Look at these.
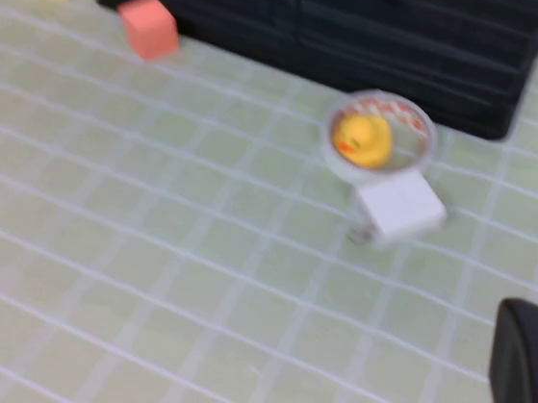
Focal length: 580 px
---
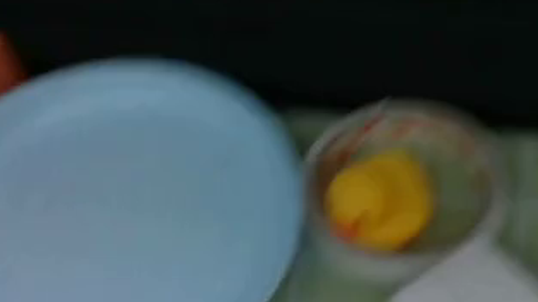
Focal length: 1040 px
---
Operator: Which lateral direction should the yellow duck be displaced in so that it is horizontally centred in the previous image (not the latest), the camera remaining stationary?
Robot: left
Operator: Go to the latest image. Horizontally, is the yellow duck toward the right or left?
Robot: right
